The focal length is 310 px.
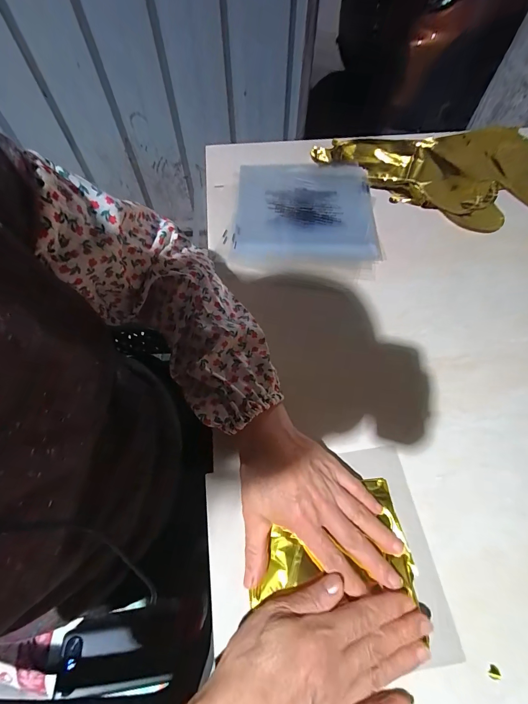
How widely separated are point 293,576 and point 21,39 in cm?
139.5

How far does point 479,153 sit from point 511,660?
0.771 meters

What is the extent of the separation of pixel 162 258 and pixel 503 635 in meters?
0.434

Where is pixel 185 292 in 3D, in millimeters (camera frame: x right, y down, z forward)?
(-78, -59, 303)

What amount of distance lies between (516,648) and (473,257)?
431 mm

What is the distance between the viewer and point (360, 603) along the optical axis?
9.29 inches

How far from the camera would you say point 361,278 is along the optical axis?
41.8 cm

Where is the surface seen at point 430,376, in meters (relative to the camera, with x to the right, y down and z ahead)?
(0.191, 0.029, 0.352)

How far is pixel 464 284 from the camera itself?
411mm

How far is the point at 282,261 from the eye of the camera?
1.413ft

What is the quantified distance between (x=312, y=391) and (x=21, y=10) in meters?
1.227

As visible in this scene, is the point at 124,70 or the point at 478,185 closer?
the point at 478,185

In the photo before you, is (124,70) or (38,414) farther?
(124,70)

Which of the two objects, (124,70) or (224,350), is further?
(124,70)

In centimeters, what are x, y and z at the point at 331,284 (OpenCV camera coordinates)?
(9.1, -9.0, 41.0)

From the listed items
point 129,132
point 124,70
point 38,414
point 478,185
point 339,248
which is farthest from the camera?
point 129,132

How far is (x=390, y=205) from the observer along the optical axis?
50.1 cm

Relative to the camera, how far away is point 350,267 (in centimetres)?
42.8

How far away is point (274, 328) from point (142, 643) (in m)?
0.485

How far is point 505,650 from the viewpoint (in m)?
0.242

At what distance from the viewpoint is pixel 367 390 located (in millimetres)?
478

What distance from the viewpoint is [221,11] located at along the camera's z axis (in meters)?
0.673

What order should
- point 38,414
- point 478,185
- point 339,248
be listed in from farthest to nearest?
point 478,185 > point 339,248 > point 38,414
